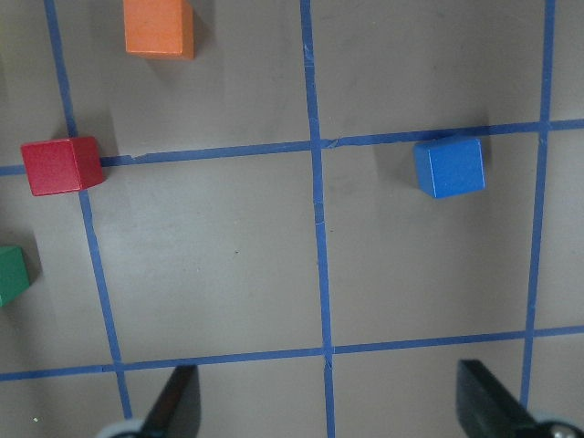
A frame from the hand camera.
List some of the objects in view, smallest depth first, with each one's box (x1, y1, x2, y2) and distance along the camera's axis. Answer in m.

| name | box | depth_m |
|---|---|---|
| orange cube | [123, 0, 194, 59] | 0.362 |
| red cube | [21, 137, 104, 196] | 0.387 |
| blue cube | [413, 137, 485, 198] | 0.393 |
| green cube | [0, 246, 29, 307] | 0.441 |

